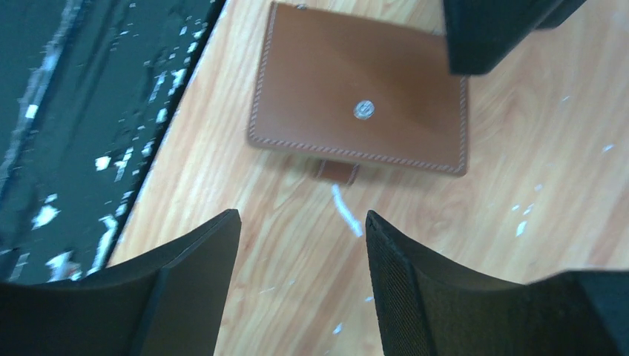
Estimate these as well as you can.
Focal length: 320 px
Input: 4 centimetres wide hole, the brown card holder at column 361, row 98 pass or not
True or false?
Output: False.
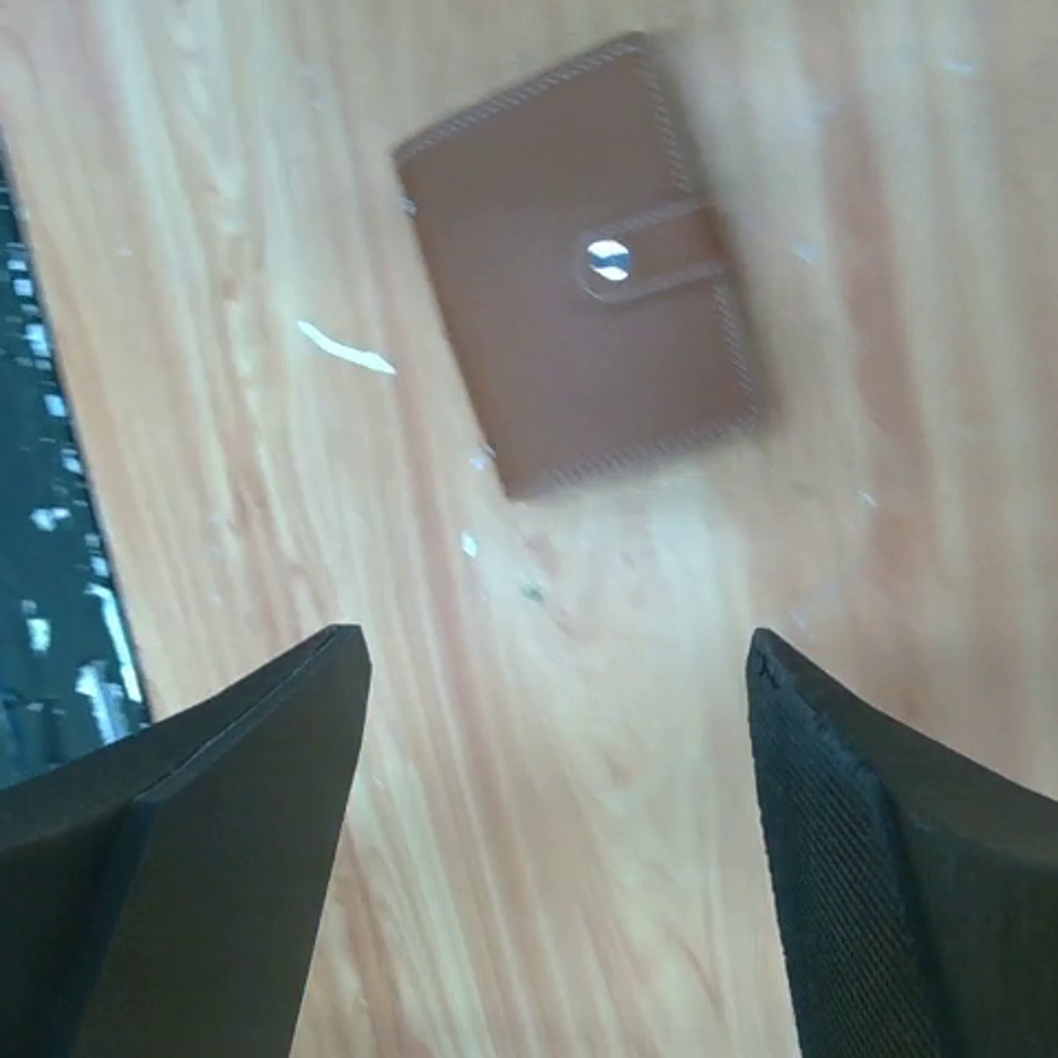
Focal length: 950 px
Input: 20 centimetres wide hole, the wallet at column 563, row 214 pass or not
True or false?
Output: True.
